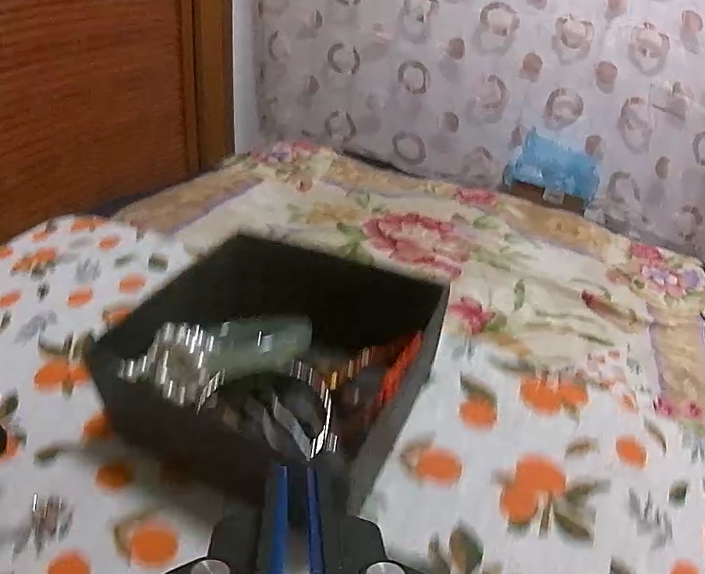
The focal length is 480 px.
1. Give me the direct distance from pixel (356,90) to pixel (125,543). (in cm) Roughly is fine. Just the number.
214
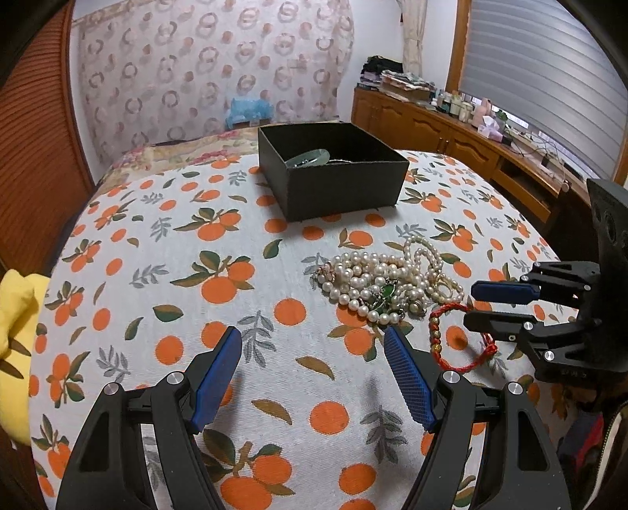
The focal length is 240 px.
2. Give me the direct distance from pixel (386,238) to pixel (159,210). (in cm) Roughly is fine. Just the number.
24
